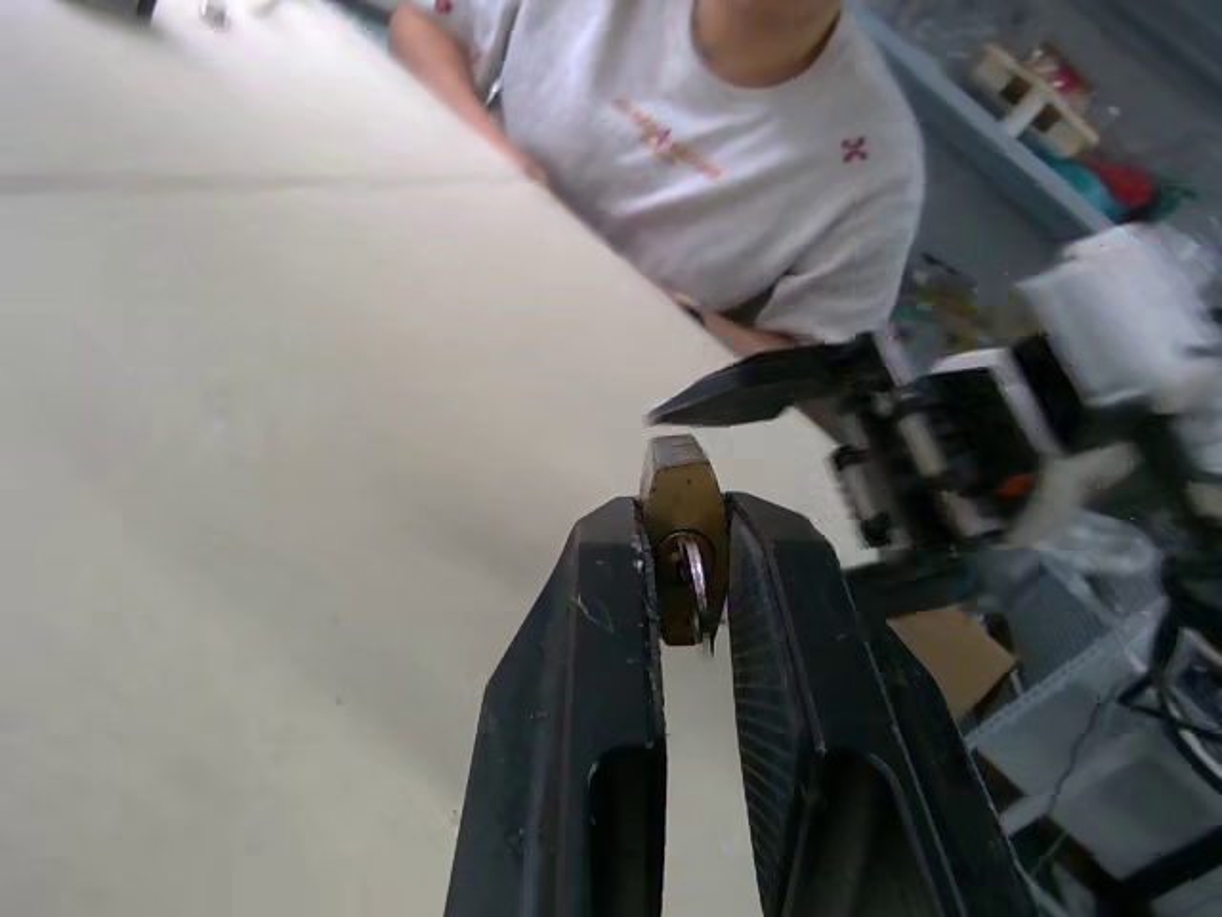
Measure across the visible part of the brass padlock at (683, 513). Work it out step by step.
Actual size ≈ 2.8 cm
Endpoints: (670, 437), (706, 640)
Apparent size = √((706 − 670)² + (640 − 437)²) = 206 px
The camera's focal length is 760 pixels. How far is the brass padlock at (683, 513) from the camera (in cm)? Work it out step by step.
Depth = focal length × actual size ÷ apparent size = 760 × 2.8 ÷ 206 = 10.3 cm
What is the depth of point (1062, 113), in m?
1.17
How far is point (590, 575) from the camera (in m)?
0.08
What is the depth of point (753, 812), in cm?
7.1
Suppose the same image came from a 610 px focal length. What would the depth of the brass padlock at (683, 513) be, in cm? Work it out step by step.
Depth = focal length × actual size ÷ apparent size = 610 × 2.8 ÷ 206 = 8.3 cm
